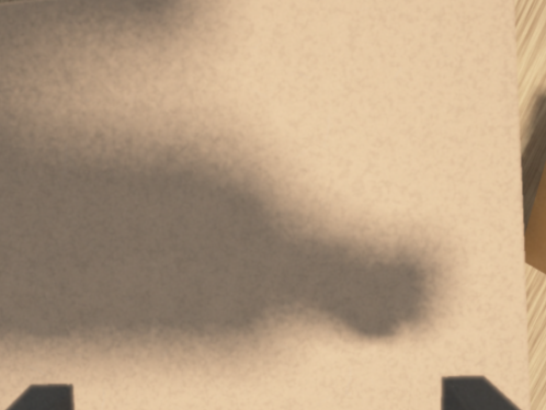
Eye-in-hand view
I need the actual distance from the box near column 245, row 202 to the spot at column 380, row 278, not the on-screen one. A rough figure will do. about 0.04 m
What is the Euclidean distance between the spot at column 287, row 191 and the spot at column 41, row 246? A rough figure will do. about 0.06 m
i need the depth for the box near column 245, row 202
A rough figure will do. about 0.14 m
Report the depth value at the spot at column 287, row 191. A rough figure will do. about 0.14 m
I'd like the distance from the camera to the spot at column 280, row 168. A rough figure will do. about 0.14 m
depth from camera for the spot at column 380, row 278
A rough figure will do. about 0.15 m
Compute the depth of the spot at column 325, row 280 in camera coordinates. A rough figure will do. about 0.15 m
